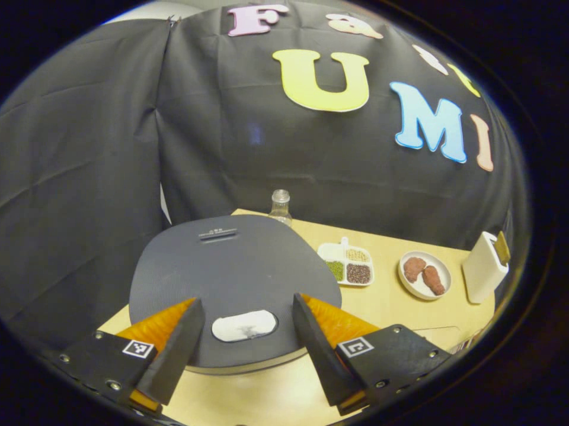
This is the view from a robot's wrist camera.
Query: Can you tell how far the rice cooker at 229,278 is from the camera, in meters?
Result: Close to 0.172 meters.
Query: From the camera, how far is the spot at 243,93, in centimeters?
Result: Depth: 53.7 centimeters.
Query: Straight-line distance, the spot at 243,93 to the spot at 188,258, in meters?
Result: Approximately 0.645 meters.
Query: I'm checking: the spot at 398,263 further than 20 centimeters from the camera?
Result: yes
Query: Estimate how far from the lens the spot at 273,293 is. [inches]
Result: Looks like 6.4 inches.
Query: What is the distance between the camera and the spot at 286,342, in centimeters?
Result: Estimated at 12.0 centimeters.
